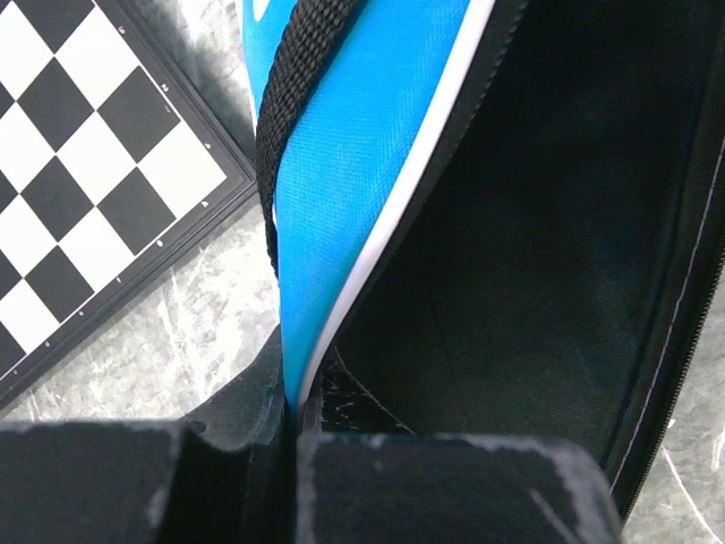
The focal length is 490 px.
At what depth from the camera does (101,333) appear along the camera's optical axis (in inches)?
11.81

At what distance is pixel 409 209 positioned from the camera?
0.081 meters

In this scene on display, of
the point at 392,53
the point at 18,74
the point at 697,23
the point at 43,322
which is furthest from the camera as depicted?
the point at 43,322

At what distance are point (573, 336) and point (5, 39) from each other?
1.089ft

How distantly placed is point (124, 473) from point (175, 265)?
0.267m

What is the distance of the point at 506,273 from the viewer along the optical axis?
0.246 meters

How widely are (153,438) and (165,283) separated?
27.1 cm

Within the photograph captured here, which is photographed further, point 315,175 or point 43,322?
point 43,322

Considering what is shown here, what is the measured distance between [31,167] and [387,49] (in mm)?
262

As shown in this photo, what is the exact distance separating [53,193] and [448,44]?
0.863 ft

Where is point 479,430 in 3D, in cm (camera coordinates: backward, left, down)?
(-26.5, -6.2, 8.4)

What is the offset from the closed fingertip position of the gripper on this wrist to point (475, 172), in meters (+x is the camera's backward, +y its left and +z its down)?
(-0.088, -0.070, -0.065)

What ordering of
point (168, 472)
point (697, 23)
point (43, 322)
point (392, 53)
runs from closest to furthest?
point (168, 472) < point (392, 53) < point (697, 23) < point (43, 322)

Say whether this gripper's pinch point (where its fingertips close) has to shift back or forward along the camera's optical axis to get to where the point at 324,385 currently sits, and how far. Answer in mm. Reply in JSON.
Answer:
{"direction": "back", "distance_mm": 54}

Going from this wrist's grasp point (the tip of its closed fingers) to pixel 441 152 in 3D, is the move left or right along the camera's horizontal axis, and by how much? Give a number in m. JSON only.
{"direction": "right", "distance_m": 0.029}

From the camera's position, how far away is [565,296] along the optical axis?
0.806ft

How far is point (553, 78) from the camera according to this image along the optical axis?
8.82 inches

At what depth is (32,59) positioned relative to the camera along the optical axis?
244 mm

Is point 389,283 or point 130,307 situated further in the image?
point 130,307

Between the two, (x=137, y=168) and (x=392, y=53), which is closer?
(x=392, y=53)

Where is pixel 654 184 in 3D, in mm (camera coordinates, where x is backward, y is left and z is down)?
(-230, -131, -40)

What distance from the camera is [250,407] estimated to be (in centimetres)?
8.2

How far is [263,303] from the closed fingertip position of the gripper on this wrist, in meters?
0.134

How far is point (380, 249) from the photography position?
8.4 cm

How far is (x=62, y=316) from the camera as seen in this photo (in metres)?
0.277

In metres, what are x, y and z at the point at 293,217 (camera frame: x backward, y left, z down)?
(-0.093, 0.013, -0.010)
